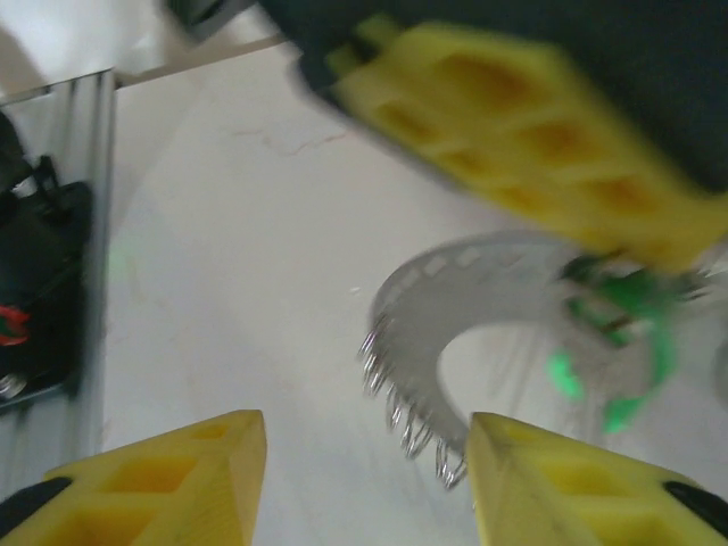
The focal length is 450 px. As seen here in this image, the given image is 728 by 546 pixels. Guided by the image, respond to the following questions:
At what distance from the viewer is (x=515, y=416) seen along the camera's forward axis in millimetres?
228

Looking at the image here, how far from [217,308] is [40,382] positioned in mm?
109

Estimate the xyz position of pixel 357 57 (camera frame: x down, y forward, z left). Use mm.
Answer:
(-25, 52, 0)

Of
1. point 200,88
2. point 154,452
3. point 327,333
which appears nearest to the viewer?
point 154,452

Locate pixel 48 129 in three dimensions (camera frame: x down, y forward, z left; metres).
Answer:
(-0.147, 0.452, 0.320)

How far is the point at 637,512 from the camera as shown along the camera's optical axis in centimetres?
5.9

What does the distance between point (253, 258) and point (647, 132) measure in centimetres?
29.1

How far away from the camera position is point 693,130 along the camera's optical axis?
0.04m

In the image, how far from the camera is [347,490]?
0.21 m

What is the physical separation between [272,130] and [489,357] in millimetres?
281

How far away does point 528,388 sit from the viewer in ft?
0.78

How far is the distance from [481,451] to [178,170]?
37.2 cm

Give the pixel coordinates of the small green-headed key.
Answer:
(637, 298)

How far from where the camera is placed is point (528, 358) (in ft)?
0.81

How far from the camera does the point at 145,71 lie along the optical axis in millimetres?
525

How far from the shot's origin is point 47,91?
0.50 metres

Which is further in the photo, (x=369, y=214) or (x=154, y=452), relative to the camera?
(x=369, y=214)

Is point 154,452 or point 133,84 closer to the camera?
point 154,452
